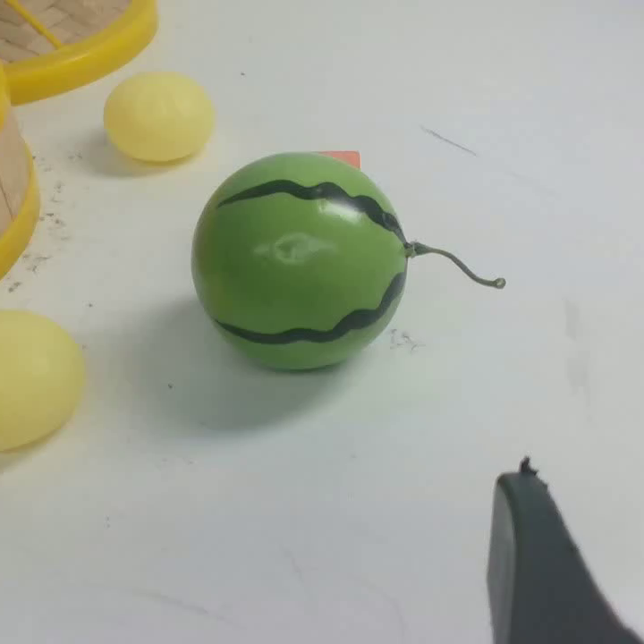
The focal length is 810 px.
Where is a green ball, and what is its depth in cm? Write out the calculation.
Position in the image: (301, 260)
Endpoints: (288, 153), (374, 338)
Apparent size = sqrt((374 - 288)**2 + (338 - 153)**2) = 204 px
Real size ~ 6.8 cm
Distance = focal length * real size / apparent size = 810 * 6.8 / 204 = 27.0 cm
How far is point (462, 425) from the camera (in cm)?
27.8
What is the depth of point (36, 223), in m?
0.38
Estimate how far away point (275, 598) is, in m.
0.23
